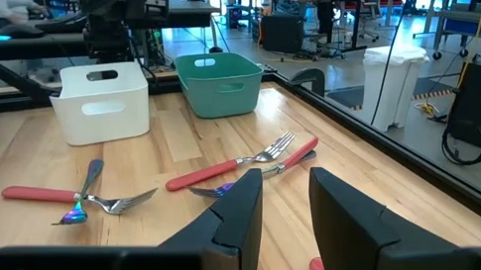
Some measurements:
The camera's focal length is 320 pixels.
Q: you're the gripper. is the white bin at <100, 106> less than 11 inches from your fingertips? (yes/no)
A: no
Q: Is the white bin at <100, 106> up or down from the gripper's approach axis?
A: down
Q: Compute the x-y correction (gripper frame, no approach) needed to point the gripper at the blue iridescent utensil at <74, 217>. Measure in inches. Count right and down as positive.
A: [-7.7, 5.7]
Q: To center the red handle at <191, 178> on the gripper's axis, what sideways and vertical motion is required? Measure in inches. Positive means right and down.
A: [-3.7, 5.9]
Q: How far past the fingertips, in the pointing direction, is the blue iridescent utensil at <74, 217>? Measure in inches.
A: 6.8
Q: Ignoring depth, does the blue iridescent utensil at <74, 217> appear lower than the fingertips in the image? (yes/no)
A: yes
